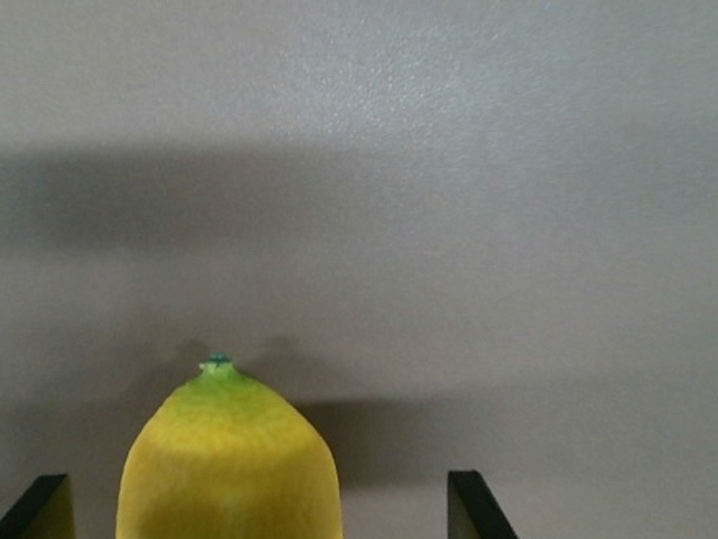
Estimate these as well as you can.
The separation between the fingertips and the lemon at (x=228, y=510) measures 0.8 in.
